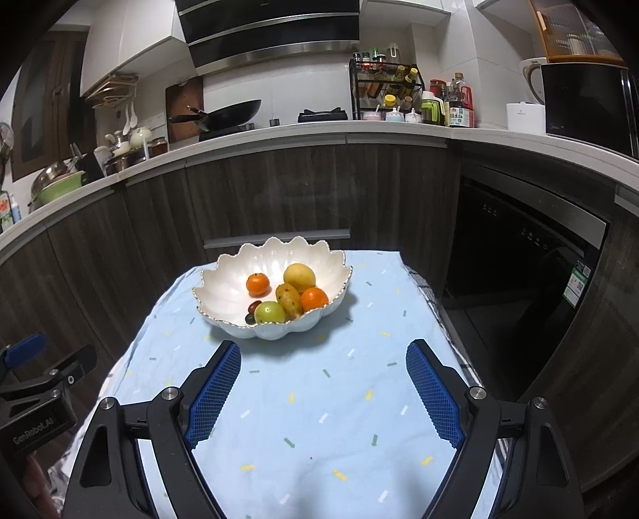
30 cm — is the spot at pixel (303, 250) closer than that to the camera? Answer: no
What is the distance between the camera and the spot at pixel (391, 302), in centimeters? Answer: It's roughly 42.6 cm from the lens.
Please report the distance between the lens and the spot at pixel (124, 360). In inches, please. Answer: Around 12.3 in.
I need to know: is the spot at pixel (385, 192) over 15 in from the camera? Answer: yes
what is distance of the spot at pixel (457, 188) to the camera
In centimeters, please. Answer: It's 73.8 cm away.
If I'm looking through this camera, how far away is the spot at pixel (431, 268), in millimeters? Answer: I'd estimate 948 mm.
